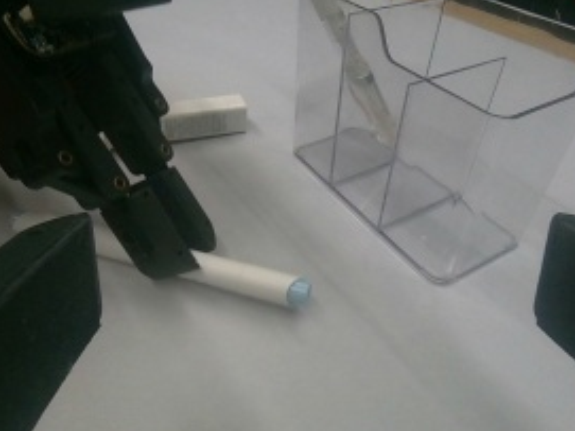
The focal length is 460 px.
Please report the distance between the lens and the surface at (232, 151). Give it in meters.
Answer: 0.284
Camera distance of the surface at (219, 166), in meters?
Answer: 0.272
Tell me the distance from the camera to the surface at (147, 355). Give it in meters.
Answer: 0.176
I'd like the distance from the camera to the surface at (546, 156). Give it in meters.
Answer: 0.183
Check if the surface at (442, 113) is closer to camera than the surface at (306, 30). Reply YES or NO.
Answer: YES
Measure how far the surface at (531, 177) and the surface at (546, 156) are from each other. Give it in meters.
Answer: 0.010
